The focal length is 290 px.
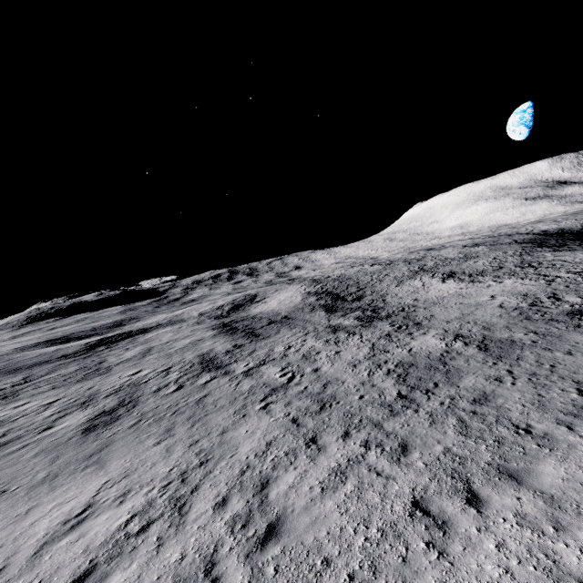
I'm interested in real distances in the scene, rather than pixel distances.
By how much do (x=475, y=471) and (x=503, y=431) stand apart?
6.79 ft

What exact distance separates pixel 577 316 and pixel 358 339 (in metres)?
13.6

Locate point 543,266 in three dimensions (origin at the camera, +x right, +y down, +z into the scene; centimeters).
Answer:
(3281, -326, 3797)

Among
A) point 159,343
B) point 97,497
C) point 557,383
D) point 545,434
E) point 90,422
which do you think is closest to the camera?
point 545,434

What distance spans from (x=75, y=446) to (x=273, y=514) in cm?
1185

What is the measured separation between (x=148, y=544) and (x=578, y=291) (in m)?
33.6

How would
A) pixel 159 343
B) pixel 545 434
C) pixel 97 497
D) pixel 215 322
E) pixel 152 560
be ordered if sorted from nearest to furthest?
pixel 152 560 → pixel 545 434 → pixel 97 497 → pixel 159 343 → pixel 215 322

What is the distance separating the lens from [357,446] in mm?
8625

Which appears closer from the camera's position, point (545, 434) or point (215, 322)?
point (545, 434)

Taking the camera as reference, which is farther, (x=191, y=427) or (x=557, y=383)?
(x=191, y=427)

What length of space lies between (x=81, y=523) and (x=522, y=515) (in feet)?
34.2

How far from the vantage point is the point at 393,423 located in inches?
377

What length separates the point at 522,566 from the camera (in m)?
4.31

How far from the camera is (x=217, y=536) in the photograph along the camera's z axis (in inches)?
251

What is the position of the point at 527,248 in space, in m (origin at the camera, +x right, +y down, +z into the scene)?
(43.74, -8.01, 53.94)

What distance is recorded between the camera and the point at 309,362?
1881cm

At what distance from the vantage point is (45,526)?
26.8ft

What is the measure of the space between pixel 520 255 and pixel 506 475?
55141 mm

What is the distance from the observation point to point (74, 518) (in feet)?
26.9

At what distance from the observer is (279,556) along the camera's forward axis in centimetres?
548

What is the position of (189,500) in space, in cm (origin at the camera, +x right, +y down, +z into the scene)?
(-275, 562, 784)

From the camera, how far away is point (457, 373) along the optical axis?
41.5 ft

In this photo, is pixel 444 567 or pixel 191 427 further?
pixel 191 427
